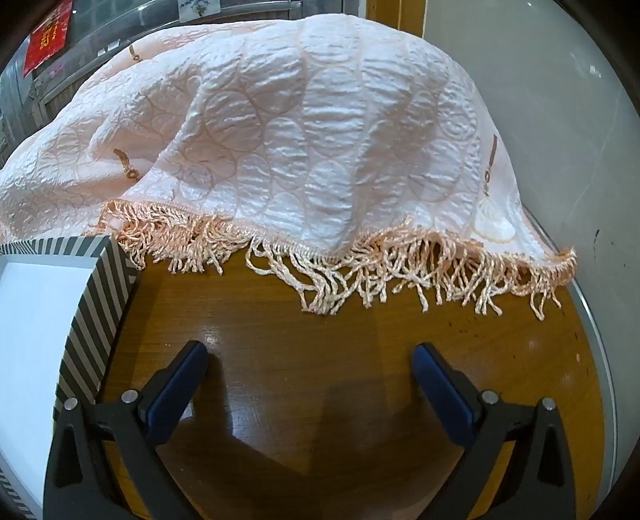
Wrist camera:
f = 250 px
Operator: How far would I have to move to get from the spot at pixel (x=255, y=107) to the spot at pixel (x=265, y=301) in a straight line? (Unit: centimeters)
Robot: Looks like 10.4 cm.
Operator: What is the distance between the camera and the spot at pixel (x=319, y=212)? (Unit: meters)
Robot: That's 0.132 m.
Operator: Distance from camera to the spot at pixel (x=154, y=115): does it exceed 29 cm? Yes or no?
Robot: No
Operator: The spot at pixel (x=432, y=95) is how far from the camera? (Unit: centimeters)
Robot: It's 9.4 cm away.
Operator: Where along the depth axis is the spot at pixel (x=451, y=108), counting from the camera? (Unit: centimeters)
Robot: 10.1 cm, roughly.
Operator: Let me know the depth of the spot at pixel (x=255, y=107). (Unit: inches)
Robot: About 4.0 in from the camera.
